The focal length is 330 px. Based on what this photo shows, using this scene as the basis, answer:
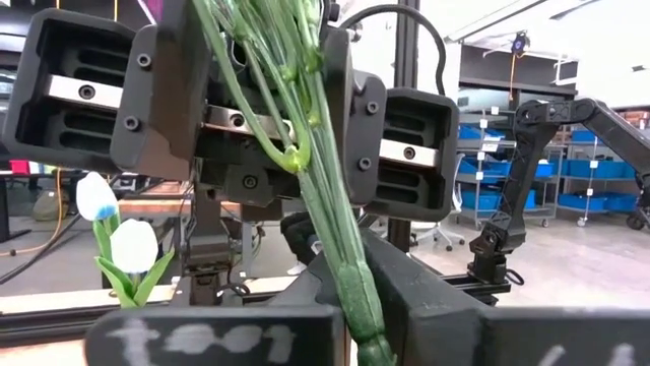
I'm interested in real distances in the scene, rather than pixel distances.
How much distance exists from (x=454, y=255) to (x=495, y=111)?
2489mm

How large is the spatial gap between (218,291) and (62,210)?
425.1 cm

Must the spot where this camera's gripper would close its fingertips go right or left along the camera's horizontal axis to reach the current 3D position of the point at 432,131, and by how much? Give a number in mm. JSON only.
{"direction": "right", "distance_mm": 43}

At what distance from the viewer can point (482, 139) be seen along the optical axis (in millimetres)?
4650

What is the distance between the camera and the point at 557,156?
525.0cm

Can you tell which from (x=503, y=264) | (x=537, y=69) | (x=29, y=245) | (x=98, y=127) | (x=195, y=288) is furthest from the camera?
(x=537, y=69)

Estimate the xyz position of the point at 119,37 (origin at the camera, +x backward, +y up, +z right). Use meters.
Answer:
(-0.138, 0.063, -0.088)

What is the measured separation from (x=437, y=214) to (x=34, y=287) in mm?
3342

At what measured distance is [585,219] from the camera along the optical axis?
502.1 centimetres

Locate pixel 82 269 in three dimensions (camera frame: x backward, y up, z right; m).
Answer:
(-2.814, -0.725, -2.115)

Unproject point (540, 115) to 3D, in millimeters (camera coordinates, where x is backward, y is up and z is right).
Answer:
(-653, 142, 429)

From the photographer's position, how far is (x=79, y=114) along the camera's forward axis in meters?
0.141

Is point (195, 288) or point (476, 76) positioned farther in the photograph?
point (476, 76)

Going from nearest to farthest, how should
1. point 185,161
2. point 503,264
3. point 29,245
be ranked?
point 185,161 → point 503,264 → point 29,245

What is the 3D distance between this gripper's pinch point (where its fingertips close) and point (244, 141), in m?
0.073

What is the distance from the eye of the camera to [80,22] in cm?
13.2

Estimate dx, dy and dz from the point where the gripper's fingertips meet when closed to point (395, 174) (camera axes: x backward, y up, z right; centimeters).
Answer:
(-5.4, 2.5, 2.4)

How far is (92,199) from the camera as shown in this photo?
0.318 metres

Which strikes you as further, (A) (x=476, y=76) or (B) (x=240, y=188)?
(A) (x=476, y=76)

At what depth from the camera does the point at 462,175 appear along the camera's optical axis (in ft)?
15.141

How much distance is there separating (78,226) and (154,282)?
179.59 inches

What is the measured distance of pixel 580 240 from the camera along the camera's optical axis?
176.08 inches

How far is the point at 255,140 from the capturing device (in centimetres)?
14.9

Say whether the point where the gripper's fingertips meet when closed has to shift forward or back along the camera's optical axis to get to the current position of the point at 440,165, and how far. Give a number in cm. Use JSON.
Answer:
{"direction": "forward", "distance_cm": 4.8}

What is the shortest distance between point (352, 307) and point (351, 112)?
0.093 m

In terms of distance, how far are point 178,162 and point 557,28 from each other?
6343mm

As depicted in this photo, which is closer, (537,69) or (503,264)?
(503,264)
